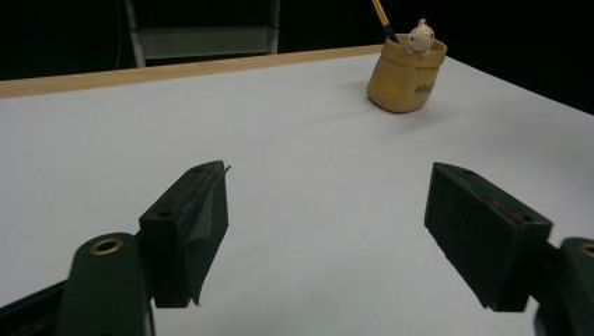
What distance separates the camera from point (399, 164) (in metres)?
0.301

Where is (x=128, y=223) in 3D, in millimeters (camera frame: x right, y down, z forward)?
(-116, 38, 208)

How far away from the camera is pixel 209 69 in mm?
471

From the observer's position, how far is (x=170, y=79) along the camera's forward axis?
428 millimetres

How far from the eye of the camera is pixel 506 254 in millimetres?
68

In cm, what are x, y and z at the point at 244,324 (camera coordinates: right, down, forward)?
(-2.9, 8.5, 16.5)

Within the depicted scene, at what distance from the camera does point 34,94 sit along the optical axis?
35.7 cm

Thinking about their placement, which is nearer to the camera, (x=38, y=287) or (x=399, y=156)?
(x=38, y=287)

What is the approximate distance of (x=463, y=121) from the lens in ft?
1.288

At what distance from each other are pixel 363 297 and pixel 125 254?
0.159 meters

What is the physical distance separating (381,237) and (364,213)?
24 mm

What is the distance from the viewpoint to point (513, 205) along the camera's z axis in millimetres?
73

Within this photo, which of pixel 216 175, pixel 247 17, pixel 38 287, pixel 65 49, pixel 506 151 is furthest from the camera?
pixel 247 17

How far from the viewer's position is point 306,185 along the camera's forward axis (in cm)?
26.0

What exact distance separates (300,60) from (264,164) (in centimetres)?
34.0

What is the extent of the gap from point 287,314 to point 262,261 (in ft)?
0.125

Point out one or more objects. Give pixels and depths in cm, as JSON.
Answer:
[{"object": "pot", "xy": [405, 77], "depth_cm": 35.7}]

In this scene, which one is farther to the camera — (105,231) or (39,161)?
(39,161)
